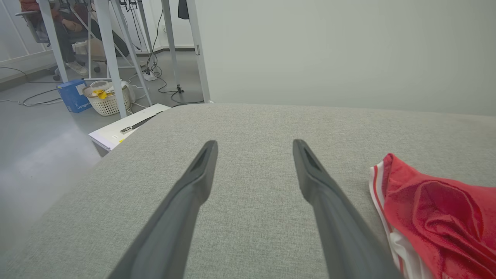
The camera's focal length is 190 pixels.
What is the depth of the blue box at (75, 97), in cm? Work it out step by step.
True size ≈ 21.2 cm
Edges: (69, 81), (80, 111)
Apparent size = √((80 - 69)² + (111 - 81)²) = 32 px
Distance = focal length · true size / apparent size = 190 · 21.2 / 32 = 125.9 cm
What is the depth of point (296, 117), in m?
0.363
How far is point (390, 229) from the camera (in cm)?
17.1
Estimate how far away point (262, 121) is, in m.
0.359
